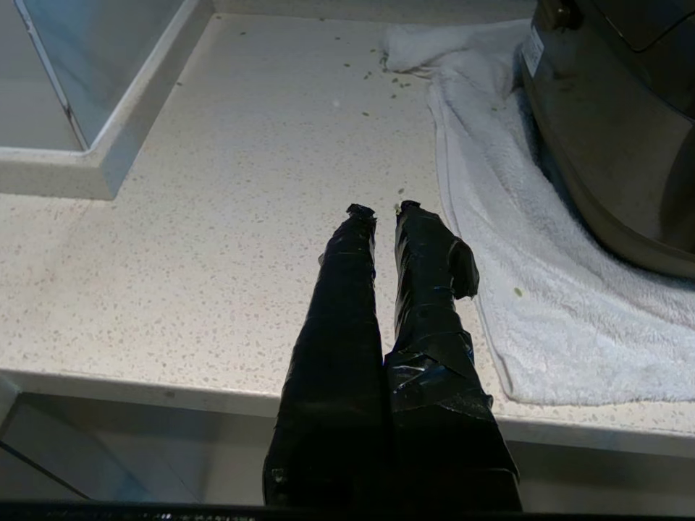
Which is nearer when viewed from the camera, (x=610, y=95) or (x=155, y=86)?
(x=610, y=95)

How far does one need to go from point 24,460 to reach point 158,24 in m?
0.47

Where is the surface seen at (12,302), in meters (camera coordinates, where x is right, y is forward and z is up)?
(-0.262, 0.358, -0.033)

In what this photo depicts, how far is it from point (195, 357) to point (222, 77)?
389 millimetres

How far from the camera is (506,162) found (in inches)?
19.06

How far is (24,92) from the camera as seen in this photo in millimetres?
365

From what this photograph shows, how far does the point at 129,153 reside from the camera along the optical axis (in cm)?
45.7

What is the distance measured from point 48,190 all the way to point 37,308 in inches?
4.99

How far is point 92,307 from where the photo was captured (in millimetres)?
359

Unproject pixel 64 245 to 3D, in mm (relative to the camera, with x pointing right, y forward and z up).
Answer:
(-242, 395, 13)

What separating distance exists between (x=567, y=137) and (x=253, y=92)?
1.149ft

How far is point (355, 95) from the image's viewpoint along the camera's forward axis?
0.58m

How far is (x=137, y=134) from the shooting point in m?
0.47

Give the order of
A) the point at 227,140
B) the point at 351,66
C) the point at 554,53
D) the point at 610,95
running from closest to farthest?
the point at 610,95 < the point at 554,53 < the point at 227,140 < the point at 351,66

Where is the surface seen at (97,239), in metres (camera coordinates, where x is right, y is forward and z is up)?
(-0.216, 0.401, 0.018)

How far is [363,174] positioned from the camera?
481 mm

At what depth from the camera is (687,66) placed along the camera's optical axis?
290mm

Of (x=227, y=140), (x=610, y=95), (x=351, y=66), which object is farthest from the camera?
(x=351, y=66)

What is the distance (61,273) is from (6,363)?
0.08 metres

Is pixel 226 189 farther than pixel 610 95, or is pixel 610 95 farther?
pixel 226 189

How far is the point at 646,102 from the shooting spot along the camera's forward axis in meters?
0.31

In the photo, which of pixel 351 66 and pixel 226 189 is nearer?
pixel 226 189

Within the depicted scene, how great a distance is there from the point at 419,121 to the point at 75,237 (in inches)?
14.75
